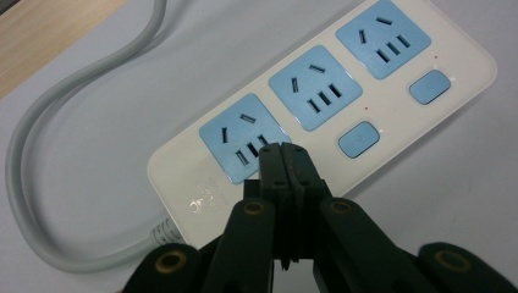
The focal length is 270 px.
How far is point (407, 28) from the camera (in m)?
0.131
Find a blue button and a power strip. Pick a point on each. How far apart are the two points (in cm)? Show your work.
Blue button: at (361, 138), depth ≈ 12.2 cm
Power strip: at (358, 93), depth ≈ 12.6 cm
Offset in the image plane ≈ 2.2 cm
Depth offset = 12.6 − 12.2 = 0.4 cm
Straight-line distance = √(offset in the image plane² + depth offset²) = √(2.2² + 0.4²) = 2.2 cm
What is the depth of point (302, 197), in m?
0.074
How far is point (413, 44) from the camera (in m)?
0.129
